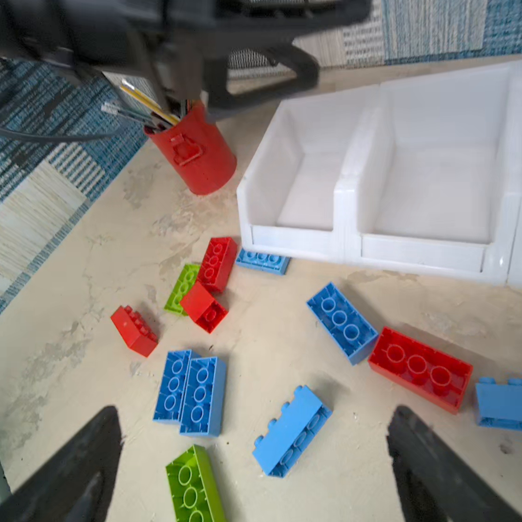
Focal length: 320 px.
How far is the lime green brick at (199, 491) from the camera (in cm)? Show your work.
Actual size ≈ 4.0 cm
Edge pixels: (172, 499), (216, 487)
Apparent size = √((216 - 172)² + (499 - 487)²) = 46 px
Distance = focal length × actual size / apparent size = 320 × 4.0 / 46 = 27.8 cm
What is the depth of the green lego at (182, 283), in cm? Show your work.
Actual size ≈ 6.2 cm
Edge pixels: (174, 313), (188, 264)
Apparent size = √((188 - 174)² + (313 - 264)²) = 51 px
Distance = focal length × actual size / apparent size = 320 × 6.2 / 51 = 38.9 cm
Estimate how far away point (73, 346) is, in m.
0.447
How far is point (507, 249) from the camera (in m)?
0.222
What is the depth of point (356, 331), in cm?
27.3
